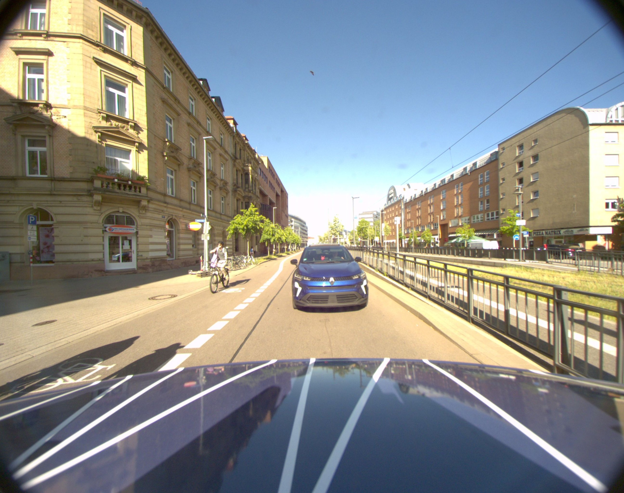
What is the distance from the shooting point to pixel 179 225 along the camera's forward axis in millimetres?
16679

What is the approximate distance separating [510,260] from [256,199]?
98.7 feet

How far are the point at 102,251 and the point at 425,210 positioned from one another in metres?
74.4

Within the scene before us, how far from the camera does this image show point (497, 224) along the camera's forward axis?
4121cm

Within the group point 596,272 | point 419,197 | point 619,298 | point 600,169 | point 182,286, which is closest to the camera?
point 619,298

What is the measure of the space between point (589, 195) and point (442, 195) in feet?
109

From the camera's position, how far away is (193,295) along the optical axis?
26.0 feet

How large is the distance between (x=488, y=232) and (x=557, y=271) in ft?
129

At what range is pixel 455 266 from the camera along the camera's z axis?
15.3m

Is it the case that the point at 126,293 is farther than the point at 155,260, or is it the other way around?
the point at 155,260

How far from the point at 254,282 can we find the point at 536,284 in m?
11.7

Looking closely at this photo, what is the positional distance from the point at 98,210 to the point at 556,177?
163 ft

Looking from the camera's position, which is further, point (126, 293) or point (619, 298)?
point (126, 293)

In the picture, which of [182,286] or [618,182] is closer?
[182,286]

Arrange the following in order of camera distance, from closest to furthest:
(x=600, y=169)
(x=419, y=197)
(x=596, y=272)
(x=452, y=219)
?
(x=596, y=272) < (x=600, y=169) < (x=452, y=219) < (x=419, y=197)

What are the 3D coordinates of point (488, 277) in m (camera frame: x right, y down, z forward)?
(8.53, 1.37, 10.66)

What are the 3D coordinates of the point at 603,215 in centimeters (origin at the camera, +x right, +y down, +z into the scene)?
(3557, -406, 2686)

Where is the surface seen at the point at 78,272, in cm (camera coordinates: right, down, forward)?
(-1235, 123, 1153)

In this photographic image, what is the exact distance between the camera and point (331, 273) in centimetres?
501

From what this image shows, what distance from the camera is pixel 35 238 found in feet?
31.8

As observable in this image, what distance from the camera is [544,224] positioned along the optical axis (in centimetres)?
3209

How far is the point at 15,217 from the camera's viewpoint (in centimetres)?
1115

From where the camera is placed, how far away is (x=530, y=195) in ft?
112
